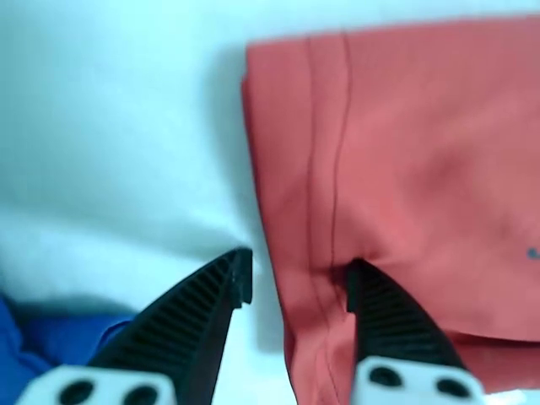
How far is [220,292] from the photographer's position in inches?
4.20

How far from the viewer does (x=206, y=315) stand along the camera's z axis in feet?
0.322

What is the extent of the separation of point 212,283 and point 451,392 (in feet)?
0.211

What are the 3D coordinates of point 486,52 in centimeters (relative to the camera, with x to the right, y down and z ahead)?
(5.6, -3.8, 9.8)

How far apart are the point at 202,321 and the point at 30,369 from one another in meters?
0.083

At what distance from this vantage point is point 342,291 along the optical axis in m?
0.136

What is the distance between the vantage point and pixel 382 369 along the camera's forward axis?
7.8cm

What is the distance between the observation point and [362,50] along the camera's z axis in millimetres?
97

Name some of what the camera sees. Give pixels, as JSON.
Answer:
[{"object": "red shirt", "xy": [405, 170]}]

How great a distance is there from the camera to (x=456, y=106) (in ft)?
0.338

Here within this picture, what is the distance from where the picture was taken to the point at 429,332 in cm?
9.1

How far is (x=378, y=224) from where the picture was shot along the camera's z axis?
11.9cm

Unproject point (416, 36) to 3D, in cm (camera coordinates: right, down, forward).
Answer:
(3.7, -4.2, 9.6)

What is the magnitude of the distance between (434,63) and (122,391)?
10.4 centimetres

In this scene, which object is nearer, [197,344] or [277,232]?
[197,344]

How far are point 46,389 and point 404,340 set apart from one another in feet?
0.246
